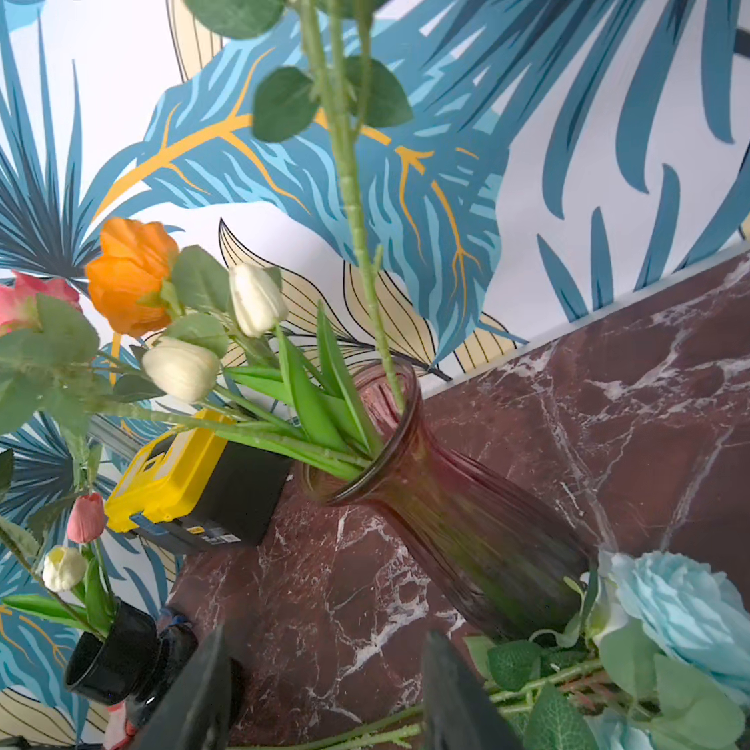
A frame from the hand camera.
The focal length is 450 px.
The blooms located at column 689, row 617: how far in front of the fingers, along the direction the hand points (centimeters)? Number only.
8.1
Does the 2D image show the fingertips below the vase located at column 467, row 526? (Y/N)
Y.
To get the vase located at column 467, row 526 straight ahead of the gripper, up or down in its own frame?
down
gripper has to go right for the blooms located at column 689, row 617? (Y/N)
Y.
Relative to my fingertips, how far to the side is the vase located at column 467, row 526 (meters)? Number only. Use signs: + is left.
-0.089
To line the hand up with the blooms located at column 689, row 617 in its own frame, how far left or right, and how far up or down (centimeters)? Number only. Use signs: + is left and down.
(-16.8, 9.0)
